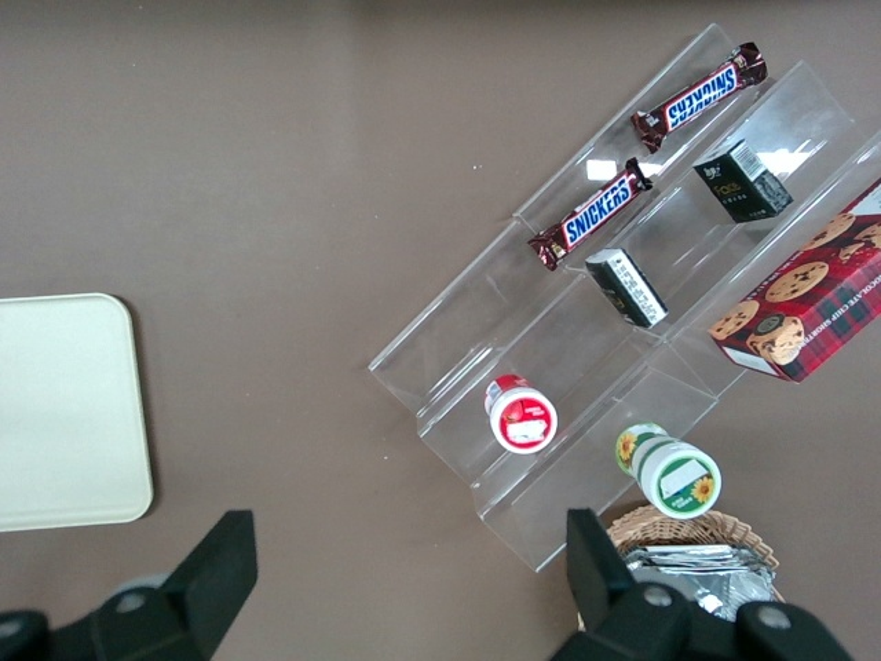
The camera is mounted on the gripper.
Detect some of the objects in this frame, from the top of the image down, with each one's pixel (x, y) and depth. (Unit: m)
1. small black box: [739, 181], 0.465 m
2. chocolate candy bar: [555, 243], 0.508 m
3. chocolate candy bar: [621, 281], 0.451 m
4. clear plastic organizer: [494, 300], 0.608 m
5. clear plastic organizer: [603, 375], 0.614 m
6. white red bottle: [522, 417], 0.401 m
7. white green bottle: [675, 475], 0.391 m
8. wicker basket: [644, 525], 0.611 m

